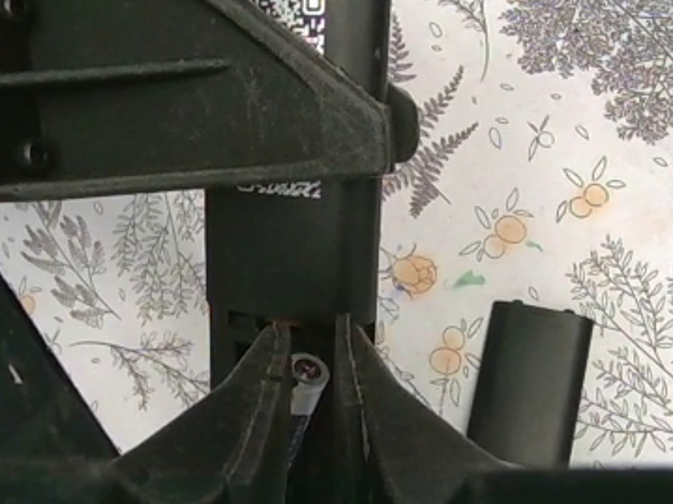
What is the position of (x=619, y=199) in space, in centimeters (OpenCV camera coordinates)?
(11.4, -2.1, 29.9)

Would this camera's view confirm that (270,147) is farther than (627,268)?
No

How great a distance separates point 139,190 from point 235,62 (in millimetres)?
31

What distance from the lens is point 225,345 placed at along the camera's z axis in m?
0.164

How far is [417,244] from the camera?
31.7cm

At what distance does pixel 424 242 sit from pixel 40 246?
19.4 cm

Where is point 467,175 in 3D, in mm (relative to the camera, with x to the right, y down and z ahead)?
(56, -33, 317)

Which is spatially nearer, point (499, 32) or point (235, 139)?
point (235, 139)

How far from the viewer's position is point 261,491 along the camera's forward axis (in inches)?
3.48

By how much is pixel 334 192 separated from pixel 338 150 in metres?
0.012

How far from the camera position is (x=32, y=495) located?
33 mm

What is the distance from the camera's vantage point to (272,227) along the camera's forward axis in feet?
0.502

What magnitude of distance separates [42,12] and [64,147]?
27mm

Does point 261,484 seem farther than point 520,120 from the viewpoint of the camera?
No

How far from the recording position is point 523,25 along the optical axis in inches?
12.77

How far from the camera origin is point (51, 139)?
0.500 ft

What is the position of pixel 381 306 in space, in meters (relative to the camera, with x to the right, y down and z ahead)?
(0.019, 0.023, 0.316)

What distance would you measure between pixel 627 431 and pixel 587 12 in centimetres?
17.6

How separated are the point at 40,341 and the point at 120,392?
5.4cm

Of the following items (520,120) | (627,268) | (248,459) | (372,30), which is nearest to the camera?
(248,459)

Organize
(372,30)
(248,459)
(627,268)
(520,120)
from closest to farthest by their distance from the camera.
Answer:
(248,459), (372,30), (627,268), (520,120)

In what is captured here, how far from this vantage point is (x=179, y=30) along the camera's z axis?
141 mm

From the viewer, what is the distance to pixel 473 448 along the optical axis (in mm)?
85
